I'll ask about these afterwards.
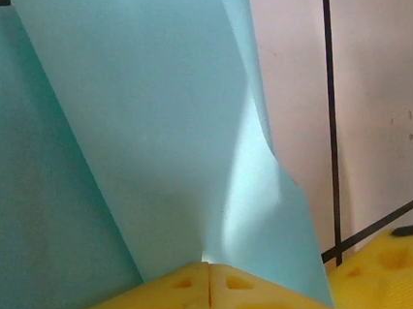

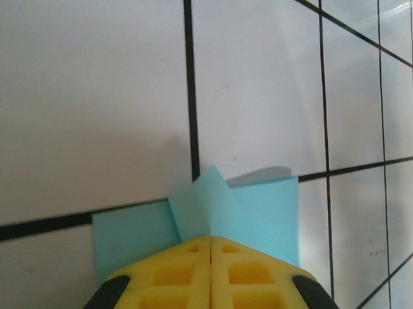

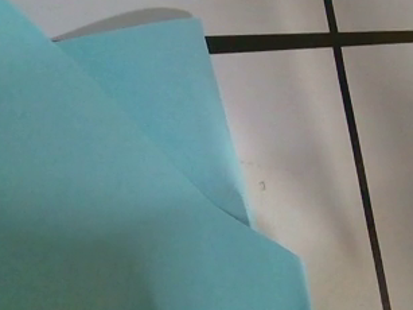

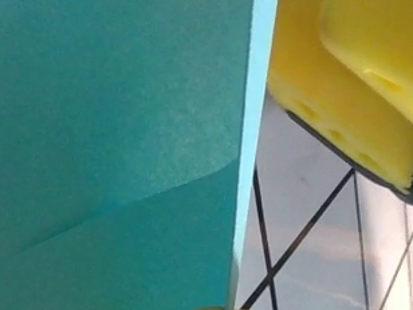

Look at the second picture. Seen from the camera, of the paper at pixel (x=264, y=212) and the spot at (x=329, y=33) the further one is the spot at (x=329, y=33).
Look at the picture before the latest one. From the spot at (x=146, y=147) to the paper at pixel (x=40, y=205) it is 0.023 m.
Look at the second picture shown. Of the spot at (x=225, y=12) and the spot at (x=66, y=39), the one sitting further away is the spot at (x=225, y=12).
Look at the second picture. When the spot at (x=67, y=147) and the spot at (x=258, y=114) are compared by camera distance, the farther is the spot at (x=258, y=114).
